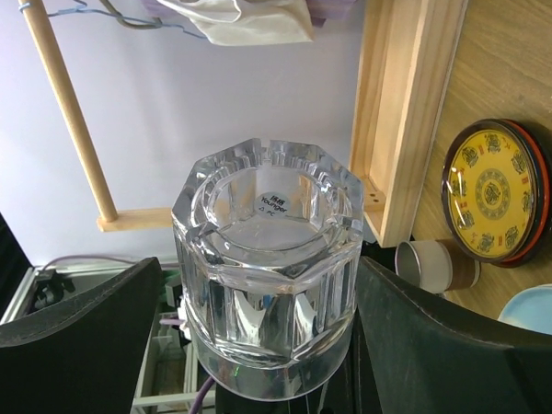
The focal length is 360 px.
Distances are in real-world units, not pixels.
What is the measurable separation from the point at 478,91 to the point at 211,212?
436mm

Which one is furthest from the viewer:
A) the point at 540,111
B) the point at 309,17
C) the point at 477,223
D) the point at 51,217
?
the point at 51,217

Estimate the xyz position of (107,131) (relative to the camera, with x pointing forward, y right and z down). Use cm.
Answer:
(78.8, -37.1, -16.7)

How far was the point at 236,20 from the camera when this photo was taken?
16.25 inches

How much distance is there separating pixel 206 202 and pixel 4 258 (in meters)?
3.10

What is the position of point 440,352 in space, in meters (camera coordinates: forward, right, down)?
(0.069, 0.032, 0.028)

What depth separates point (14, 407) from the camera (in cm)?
6.2

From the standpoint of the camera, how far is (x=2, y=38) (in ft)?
2.13

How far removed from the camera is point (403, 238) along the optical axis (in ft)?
2.17

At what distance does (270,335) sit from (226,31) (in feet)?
1.84

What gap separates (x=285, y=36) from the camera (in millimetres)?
581

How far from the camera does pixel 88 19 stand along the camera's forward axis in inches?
25.54

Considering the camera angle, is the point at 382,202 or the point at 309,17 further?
the point at 382,202

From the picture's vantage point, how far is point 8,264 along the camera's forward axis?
2.56 meters

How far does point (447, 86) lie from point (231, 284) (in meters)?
0.50

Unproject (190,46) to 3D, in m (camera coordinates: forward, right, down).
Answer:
(0.693, -0.163, -0.308)

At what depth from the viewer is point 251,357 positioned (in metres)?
0.13

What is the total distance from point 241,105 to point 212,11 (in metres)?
0.36

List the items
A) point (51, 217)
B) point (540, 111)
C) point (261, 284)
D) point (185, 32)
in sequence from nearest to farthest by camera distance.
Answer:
1. point (261, 284)
2. point (540, 111)
3. point (185, 32)
4. point (51, 217)

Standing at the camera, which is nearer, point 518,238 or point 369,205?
point 518,238

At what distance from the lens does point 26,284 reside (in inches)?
38.06

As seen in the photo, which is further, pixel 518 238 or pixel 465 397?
pixel 518 238

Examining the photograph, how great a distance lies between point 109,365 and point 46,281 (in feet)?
3.49
